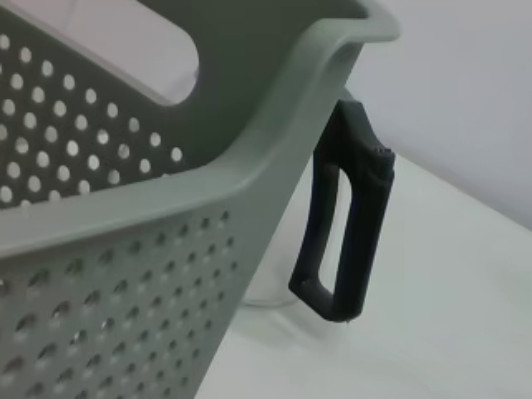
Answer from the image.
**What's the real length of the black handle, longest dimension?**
102 mm.

